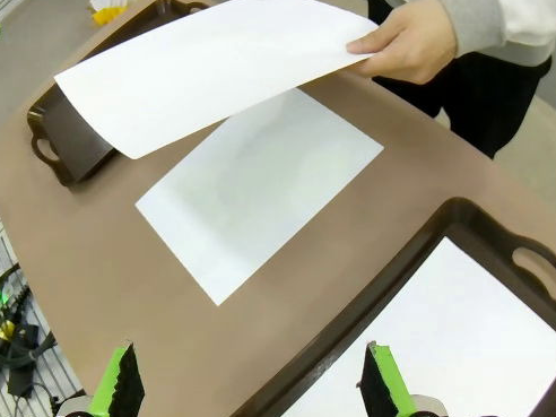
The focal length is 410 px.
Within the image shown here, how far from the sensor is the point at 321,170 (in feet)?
1.745

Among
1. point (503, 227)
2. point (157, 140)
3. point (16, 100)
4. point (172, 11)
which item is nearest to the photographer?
point (157, 140)

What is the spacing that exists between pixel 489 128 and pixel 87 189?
0.742 metres

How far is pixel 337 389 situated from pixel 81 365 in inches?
13.43

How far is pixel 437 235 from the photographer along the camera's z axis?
0.450 meters

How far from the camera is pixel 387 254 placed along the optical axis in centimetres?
46.6

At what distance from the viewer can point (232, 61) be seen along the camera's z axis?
36.0cm

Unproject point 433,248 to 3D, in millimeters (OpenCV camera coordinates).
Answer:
(181, 44, 448)

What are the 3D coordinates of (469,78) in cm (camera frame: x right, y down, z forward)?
(33.1, -22.6, 62.6)

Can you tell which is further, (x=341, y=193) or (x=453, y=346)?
(x=341, y=193)

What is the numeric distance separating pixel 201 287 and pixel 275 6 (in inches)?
13.67

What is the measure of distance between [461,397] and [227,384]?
26.4cm

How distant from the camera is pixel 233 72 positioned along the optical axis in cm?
35.0

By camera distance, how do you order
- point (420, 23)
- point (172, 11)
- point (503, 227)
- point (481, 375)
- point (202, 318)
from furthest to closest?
point (172, 11) > point (202, 318) > point (503, 227) > point (481, 375) > point (420, 23)

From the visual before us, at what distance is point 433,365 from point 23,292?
753mm

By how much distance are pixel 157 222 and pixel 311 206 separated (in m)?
0.215

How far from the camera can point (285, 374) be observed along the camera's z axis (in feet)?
1.369

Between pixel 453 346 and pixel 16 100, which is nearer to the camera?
pixel 453 346

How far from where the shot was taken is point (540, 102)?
1.475m

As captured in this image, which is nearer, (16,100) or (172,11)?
(172,11)

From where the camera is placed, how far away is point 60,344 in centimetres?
50.2

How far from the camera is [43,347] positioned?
0.626m

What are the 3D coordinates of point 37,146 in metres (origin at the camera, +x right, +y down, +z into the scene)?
(-0.431, -0.119, 0.643)
